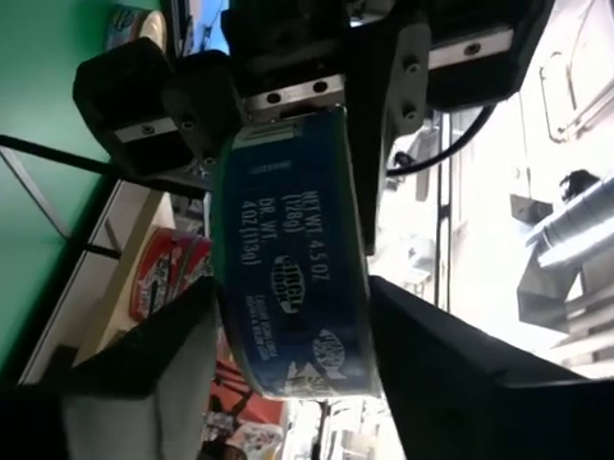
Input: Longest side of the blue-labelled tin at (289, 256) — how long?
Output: 0.066 meters
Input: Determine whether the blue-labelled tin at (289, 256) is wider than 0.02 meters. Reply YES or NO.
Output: YES
